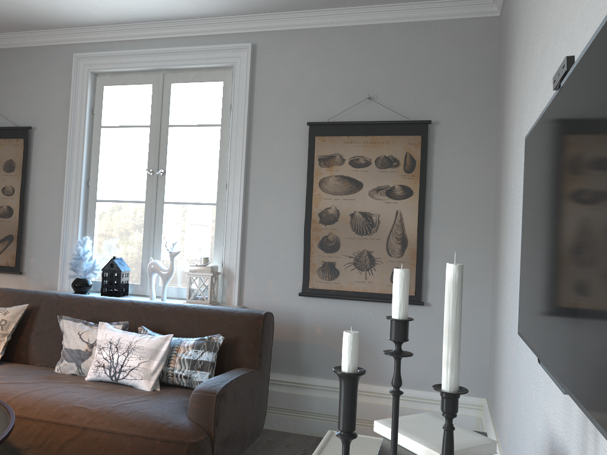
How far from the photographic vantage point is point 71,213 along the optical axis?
154 inches

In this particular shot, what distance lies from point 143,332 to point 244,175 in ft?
4.04

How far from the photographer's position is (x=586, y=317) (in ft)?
2.72

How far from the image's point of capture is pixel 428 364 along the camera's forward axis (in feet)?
10.5

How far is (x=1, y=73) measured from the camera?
165 inches

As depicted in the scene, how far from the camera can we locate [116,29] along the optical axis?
385 centimetres

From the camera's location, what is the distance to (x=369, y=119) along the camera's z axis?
3.38 m

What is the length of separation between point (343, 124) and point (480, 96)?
0.85m

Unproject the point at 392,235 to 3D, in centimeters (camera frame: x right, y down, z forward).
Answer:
(55, 7, 326)

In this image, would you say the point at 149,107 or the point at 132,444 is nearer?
the point at 132,444

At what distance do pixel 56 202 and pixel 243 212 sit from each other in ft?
5.01

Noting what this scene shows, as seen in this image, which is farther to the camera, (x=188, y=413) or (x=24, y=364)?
(x=24, y=364)

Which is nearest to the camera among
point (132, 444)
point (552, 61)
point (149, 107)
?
point (552, 61)

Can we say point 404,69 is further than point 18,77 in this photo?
No

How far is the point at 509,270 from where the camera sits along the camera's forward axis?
2.25 m

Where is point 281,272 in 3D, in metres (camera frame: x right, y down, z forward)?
(-0.15, 0.32, 3.48)

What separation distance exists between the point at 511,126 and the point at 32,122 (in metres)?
3.50

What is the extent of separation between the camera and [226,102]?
3.69 metres

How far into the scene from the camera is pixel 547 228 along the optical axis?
119 cm

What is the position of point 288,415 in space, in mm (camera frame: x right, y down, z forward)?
(-97, 1230, 3386)

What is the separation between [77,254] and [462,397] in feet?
8.92

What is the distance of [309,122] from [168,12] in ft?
4.09

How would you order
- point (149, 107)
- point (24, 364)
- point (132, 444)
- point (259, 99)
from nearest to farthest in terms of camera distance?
point (132, 444)
point (24, 364)
point (259, 99)
point (149, 107)
